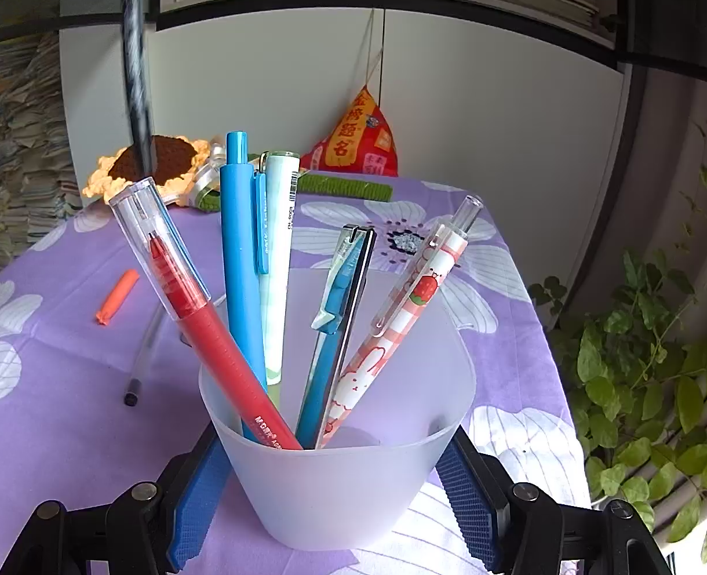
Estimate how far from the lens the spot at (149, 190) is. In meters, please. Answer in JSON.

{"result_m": 0.062}

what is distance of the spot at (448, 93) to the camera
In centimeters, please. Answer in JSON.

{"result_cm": 60.6}

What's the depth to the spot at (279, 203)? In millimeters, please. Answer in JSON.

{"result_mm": 96}

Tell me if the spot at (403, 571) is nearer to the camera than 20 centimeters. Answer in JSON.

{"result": true}

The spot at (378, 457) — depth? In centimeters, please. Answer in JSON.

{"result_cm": 7.5}

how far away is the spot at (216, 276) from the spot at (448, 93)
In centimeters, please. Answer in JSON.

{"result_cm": 57.7}

